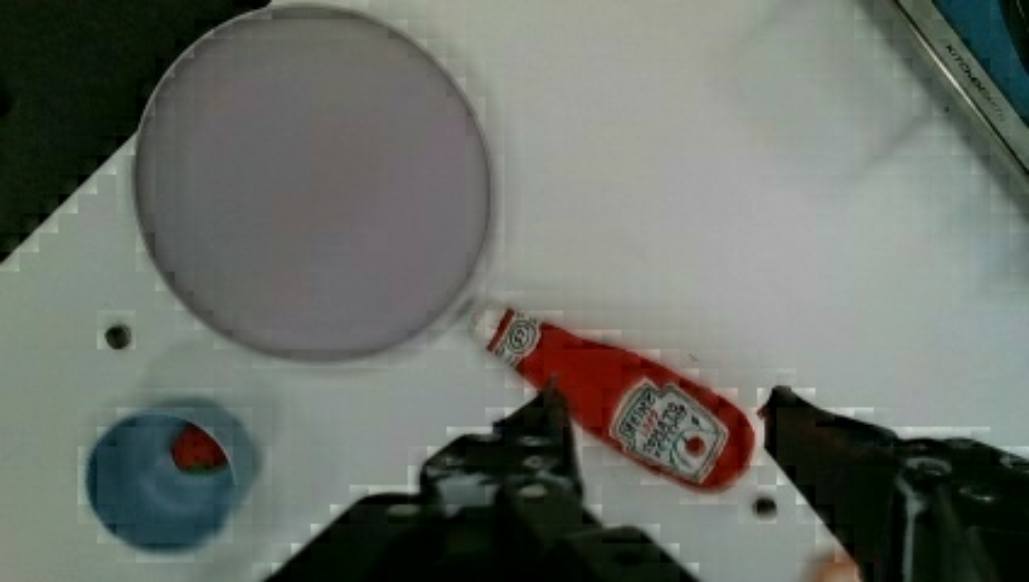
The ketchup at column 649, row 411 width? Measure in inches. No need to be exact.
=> approx. 2 in
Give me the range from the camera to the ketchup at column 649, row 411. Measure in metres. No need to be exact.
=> approx. 0.51 m
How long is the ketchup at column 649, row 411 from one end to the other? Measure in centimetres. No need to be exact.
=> approx. 21 cm
